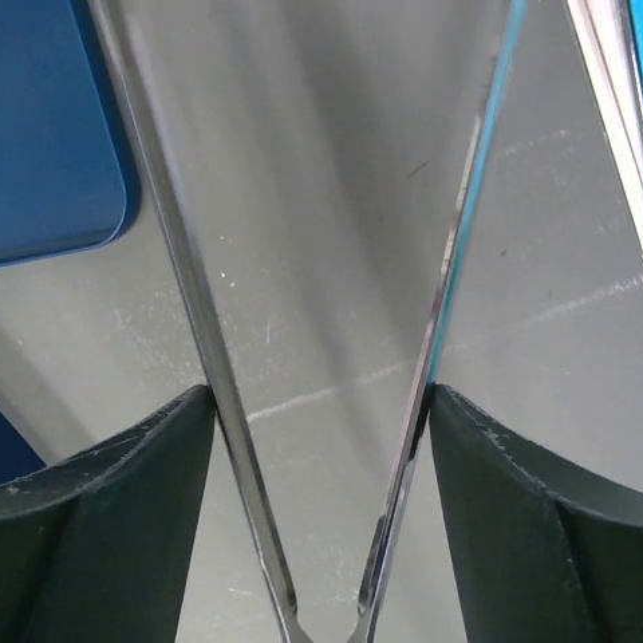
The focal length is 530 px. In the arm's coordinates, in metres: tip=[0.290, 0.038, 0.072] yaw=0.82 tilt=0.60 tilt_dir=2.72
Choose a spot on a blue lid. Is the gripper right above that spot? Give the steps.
Blue lid: pixel (20, 168)
Going straight down, the gripper lands at: (357, 331)
Error right in the image ≈ -0.137 m
Error up in the image ≈ 0.060 m
Image right, in the arm's axes = (cos(yaw), sin(yaw)) = (cos(0.82), sin(0.82)) = (0.682, 0.731)
Image up, in the arm's axes = (-sin(yaw), cos(yaw)) = (-0.731, 0.682)
Move = error right · image right + error up · image up = -0.137 · (0.682, 0.731) + 0.060 · (-0.731, 0.682) = (-0.137, -0.059) m
New position = tip + move = (0.290, 0.038) + (-0.137, -0.059) = (0.153, -0.021) m
Distance to move = √((-0.137)² + (-0.059)²) = 0.149 m
Lined up (within 0.02 m)? 0.149 ≥ 0.02, so no
